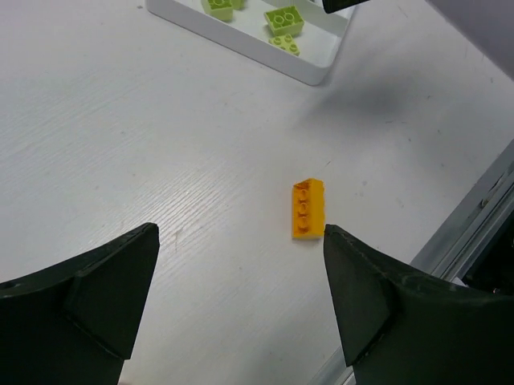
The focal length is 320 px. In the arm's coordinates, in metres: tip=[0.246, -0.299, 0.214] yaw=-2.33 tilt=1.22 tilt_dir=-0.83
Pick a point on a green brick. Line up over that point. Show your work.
Green brick: at (284, 20)
Where the gripper would land: (211, 271)
Error right in the picture: about 0.082 m
Error up in the picture: about 0.332 m
Picture right, in the arm's axes = (cos(yaw), sin(yaw)) = (cos(-2.33), sin(-2.33)) = (-0.688, -0.725)
Picture up, in the arm's axes = (-sin(yaw), cos(yaw)) = (0.725, -0.688)
Move = error right * picture right + error up * picture up = 0.082 * (-0.688, -0.725) + 0.332 * (0.725, -0.688) = (0.184, -0.288) m
Goal = tip + move = (0.246, -0.299) + (0.184, -0.288) = (0.430, -0.587) m
Length of the move = sqrt(0.184^2 + (-0.288)^2) = 0.342 m
Lined up already (within 0.02 m)? 0.342 >= 0.02, so no
